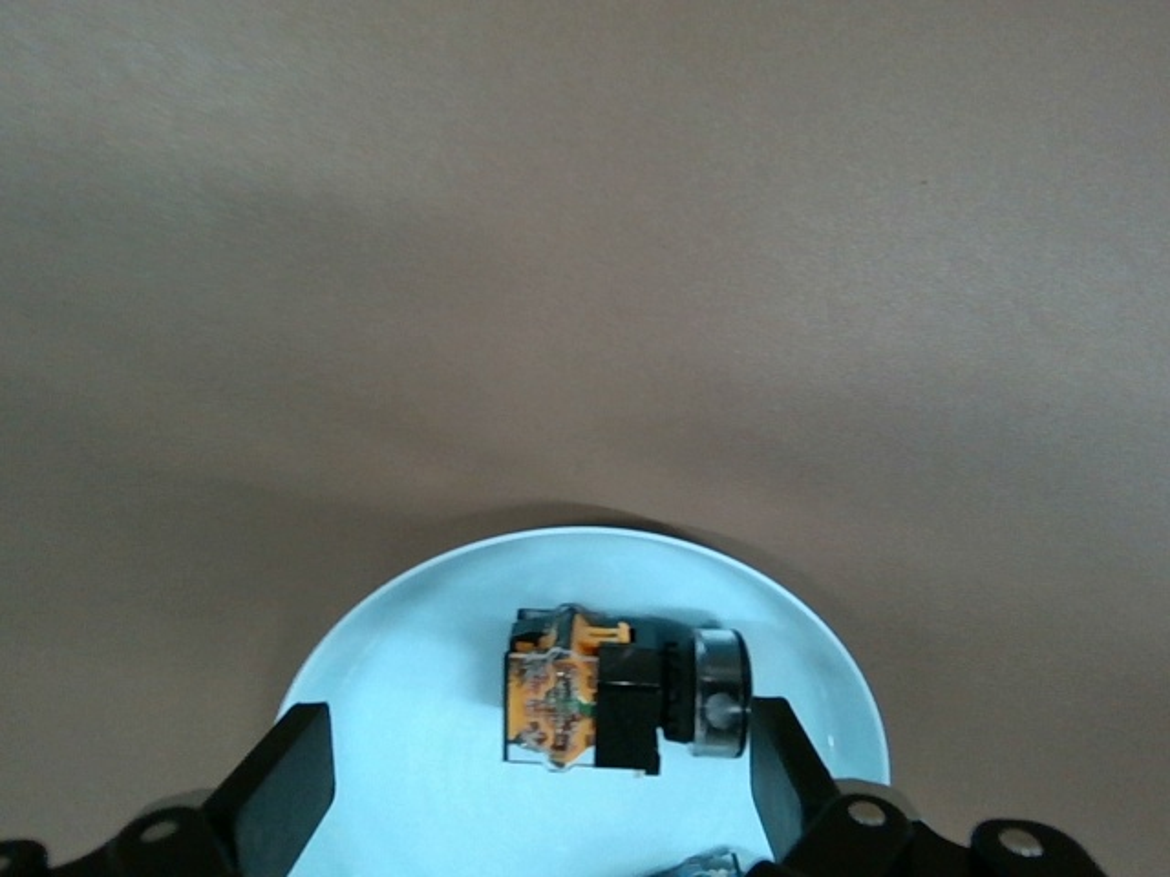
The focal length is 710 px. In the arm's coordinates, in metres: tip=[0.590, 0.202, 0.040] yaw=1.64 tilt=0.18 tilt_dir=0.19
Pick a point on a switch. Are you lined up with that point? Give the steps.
Switch: at (624, 704)
Spot straight below the gripper: (549, 657)
Gap right in the picture ~ 0.019 m
Gap up in the picture ~ -0.012 m
Picture right, in the arm's axes = (cos(yaw), sin(yaw)) = (cos(1.64), sin(1.64)) = (-0.069, 0.998)
Picture up, in the arm's axes = (-sin(yaw), cos(yaw)) = (-0.998, -0.069)
Move = gap right * picture right + gap up * picture up = 0.019 * (-0.069, 0.998) + (-0.012) * (-0.998, -0.069) = (0.011, 0.020) m
Goal = tip + move = (0.590, 0.202) + (0.011, 0.020) = (0.601, 0.222) m
Distance to move = sqrt(0.011**2 + 0.020**2) = 0.023 m
Lined up (within 0.02 m)? 0.023 >= 0.02, so no
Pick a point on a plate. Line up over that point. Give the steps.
Plate: at (403, 693)
Spot straight below the gripper: (549, 657)
Gap right in the picture ~ -0.047 m
Gap up in the picture ~ -0.026 m
Picture right, in the arm's axes = (cos(yaw), sin(yaw)) = (cos(1.64), sin(1.64)) = (-0.069, 0.998)
Picture up, in the arm's axes = (-sin(yaw), cos(yaw)) = (-0.998, -0.069)
Move = gap right * picture right + gap up * picture up = -0.047 * (-0.069, 0.998) + (-0.026) * (-0.998, -0.069) = (0.029, -0.045) m
Goal = tip + move = (0.590, 0.202) + (0.029, -0.045) = (0.619, 0.157) m
Distance to move = sqrt(0.029**2 + (-0.045)**2) = 0.054 m
Lined up before moving (within 0.02 m)? 0.054 >= 0.02, so no
